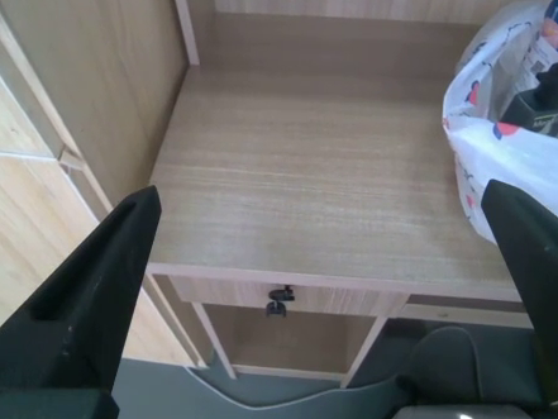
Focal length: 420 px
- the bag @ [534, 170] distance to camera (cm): 37.5
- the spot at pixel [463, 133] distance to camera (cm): 39.6
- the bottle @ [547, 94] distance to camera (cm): 41.7
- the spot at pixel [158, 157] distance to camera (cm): 50.7
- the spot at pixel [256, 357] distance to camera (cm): 93.7
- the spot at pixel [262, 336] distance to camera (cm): 96.3
